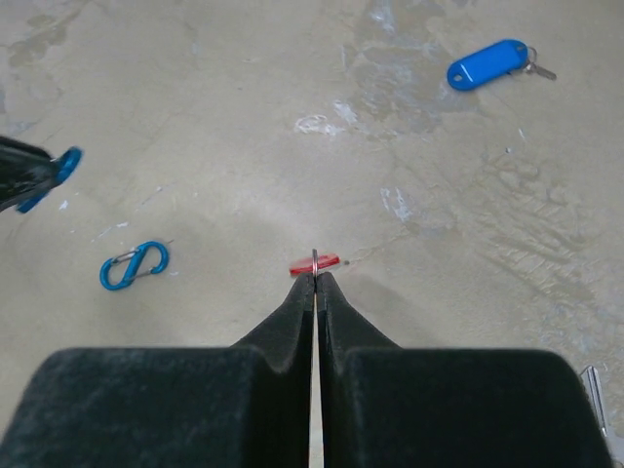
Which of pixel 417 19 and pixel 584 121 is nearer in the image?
pixel 584 121

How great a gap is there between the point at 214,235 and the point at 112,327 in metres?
0.093

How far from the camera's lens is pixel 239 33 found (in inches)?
10.97

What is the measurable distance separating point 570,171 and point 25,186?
287 mm

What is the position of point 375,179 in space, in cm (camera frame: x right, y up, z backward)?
(3.6, 3.7, -23.8)

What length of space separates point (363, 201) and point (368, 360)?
20.8 cm

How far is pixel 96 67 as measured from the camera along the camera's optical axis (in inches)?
11.82

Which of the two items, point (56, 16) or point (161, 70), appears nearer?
point (161, 70)

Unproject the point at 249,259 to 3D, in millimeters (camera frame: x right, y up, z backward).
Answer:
(-44, -13, -246)

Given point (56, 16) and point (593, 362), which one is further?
point (56, 16)

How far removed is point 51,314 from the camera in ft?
0.878

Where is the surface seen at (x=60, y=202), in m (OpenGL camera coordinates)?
(-0.193, 0.028, -0.284)

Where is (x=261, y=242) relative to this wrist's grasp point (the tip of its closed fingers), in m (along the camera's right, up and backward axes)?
(-0.035, 0.014, -0.096)

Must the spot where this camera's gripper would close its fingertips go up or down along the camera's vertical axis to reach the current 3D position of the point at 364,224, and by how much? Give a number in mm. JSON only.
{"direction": "up", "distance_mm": 25}

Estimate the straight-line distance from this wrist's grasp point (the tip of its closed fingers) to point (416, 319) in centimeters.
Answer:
9.5

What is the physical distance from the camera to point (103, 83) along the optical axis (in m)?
0.296

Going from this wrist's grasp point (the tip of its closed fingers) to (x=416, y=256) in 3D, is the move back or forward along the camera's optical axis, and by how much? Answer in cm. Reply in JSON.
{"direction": "forward", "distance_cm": 7.5}

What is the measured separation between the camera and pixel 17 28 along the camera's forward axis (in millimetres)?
325

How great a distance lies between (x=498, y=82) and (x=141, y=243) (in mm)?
255

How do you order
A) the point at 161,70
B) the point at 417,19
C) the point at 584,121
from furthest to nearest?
the point at 161,70 > the point at 417,19 > the point at 584,121

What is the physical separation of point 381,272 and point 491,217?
0.071 metres

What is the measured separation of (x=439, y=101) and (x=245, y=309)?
0.178 metres

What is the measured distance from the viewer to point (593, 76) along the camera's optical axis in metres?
0.223

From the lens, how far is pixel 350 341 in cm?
8.1

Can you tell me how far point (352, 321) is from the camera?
9.4 centimetres

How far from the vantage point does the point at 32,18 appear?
1.063 feet

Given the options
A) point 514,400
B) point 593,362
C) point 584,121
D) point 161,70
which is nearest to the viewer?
point 514,400
